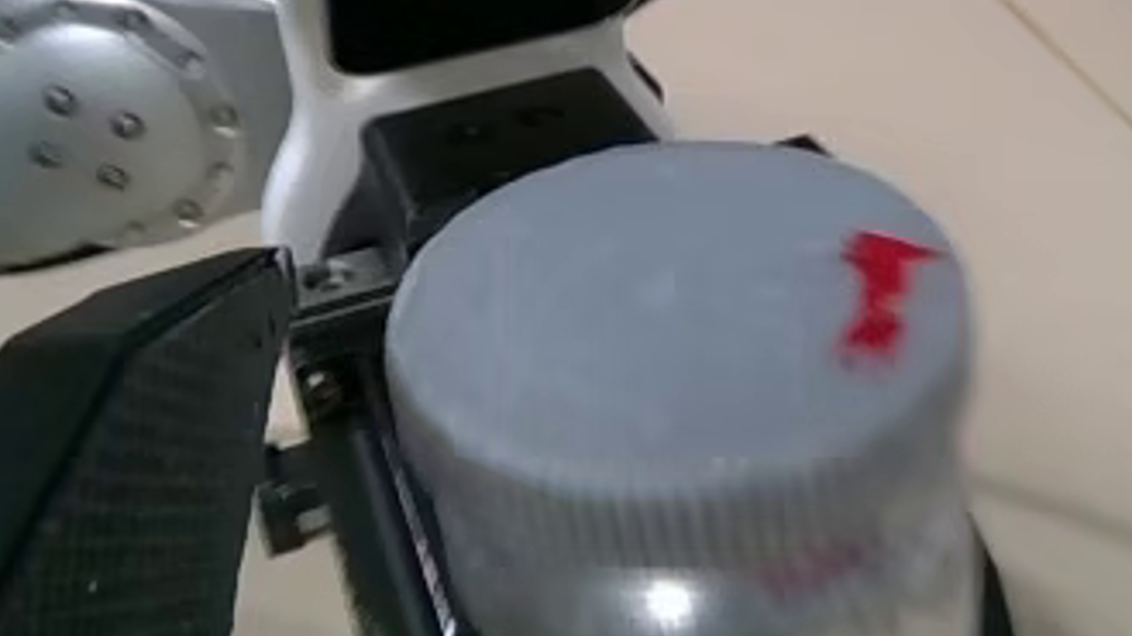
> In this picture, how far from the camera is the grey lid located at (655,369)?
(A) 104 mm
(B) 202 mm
(A)
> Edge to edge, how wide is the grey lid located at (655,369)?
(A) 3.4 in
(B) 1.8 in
(B)
